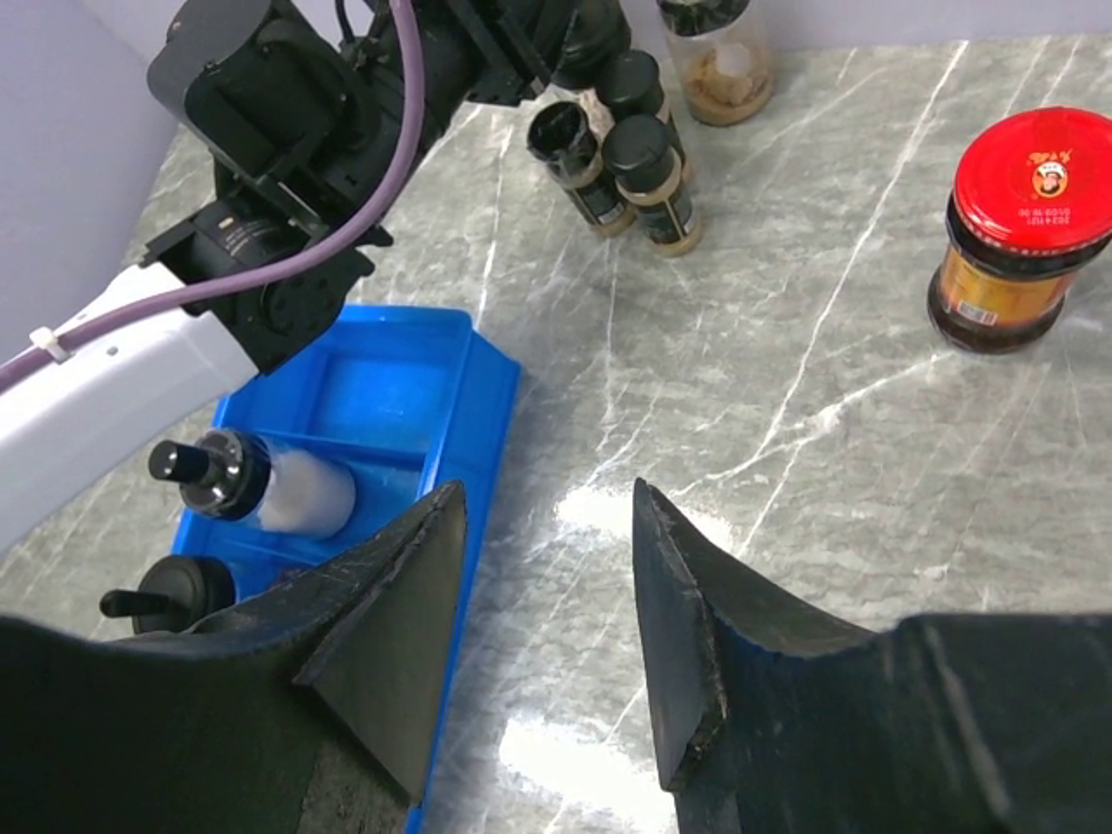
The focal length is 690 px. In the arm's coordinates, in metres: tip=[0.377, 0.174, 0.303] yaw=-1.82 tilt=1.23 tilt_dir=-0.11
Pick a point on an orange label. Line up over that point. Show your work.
Orange label: at (986, 299)
Going straight down, the gripper lands at: (752, 593)
Error right in the picture ≈ 0.136 m
Error up in the picture ≈ 0.132 m
Picture right, in the arm's axes = (cos(yaw), sin(yaw)) = (cos(-1.82), sin(-1.82)) = (-0.247, -0.969)
Picture up, in the arm's axes = (-sin(yaw), cos(yaw)) = (0.969, -0.247)
Move = error right × picture right + error up × picture up = 0.136 × (-0.247, -0.969) + 0.132 × (0.969, -0.247) = (0.094, -0.164) m
Target = tip + move = (0.377, 0.174) + (0.094, -0.164) = (0.471, 0.010) m
Distance to move = √(0.094² + (-0.164)²) = 0.189 m
Already lined up (within 0.02 m)? 0.189 ≥ 0.02, so no
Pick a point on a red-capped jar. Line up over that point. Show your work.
Red-capped jar: at (1029, 212)
Going straight down, the gripper lands at: (752, 593)
Error right in the picture ≈ 0.144 m
Error up in the picture ≈ 0.137 m
Picture right, in the arm's axes = (cos(yaw), sin(yaw)) = (cos(-1.82), sin(-1.82)) = (-0.247, -0.969)
Picture up, in the arm's axes = (-sin(yaw), cos(yaw)) = (0.969, -0.247)
Move = error right × picture right + error up × picture up = 0.144 × (-0.247, -0.969) + 0.137 × (0.969, -0.247) = (0.097, -0.173) m
Target = tip + move = (0.377, 0.174) + (0.097, -0.173) = (0.474, 0.001) m
Distance to move = √(0.097² + (-0.173)²) = 0.198 m
Already lined up (within 0.02 m)? 0.198 ≥ 0.02, so no
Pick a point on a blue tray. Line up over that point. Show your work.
Blue tray: at (400, 395)
Going straight down, the gripper lands at: (752, 593)
Error right in the picture ≈ -0.254 m
Error up in the picture ≈ 0.156 m
Picture right, in the arm's axes = (cos(yaw), sin(yaw)) = (cos(-1.82), sin(-1.82)) = (-0.247, -0.969)
Picture up, in the arm's axes = (-sin(yaw), cos(yaw)) = (0.969, -0.247)
Move = error right × picture right + error up × picture up = -0.254 × (-0.247, -0.969) + 0.156 × (0.969, -0.247) = (0.214, 0.208) m
Target = tip + move = (0.377, 0.174) + (0.214, 0.208) = (0.591, 0.382) m
Distance to move = √(0.214² + 0.208²) = 0.298 m
Already lined up (within 0.02 m)? 0.298 ≥ 0.02, so no
